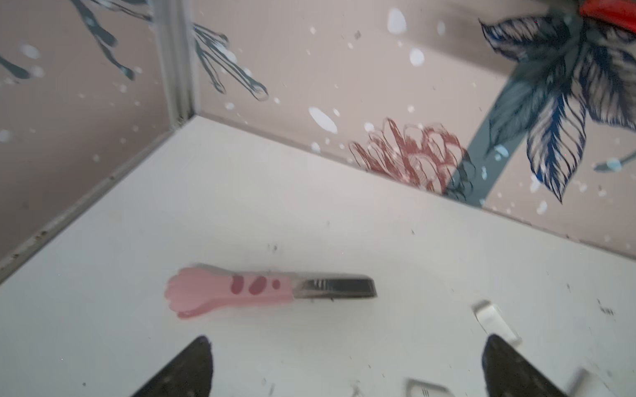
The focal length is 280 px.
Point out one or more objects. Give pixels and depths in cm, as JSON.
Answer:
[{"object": "pink-handled implement", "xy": [229, 291], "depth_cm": 31.3}]

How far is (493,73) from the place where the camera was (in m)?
0.42

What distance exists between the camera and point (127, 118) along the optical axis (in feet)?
1.58

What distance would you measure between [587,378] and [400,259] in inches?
10.77

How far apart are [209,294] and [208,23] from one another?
41.5 cm

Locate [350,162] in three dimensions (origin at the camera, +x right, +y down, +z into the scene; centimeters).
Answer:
(7.2, -7.1, 58.1)

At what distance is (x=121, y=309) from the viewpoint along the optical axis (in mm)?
314

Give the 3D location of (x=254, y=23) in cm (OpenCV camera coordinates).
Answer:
(-10.2, -27.1, 46.6)

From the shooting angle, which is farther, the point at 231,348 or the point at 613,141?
the point at 613,141

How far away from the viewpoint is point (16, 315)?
11.69 inches

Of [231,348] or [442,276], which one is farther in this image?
[442,276]

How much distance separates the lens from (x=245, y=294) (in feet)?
1.03

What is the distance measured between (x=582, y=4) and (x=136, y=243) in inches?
20.74

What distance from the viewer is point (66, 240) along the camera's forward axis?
353 mm

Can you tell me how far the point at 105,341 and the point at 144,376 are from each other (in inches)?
2.03

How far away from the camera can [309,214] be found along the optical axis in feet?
1.45

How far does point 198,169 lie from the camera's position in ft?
1.52

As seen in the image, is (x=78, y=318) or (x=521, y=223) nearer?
(x=78, y=318)
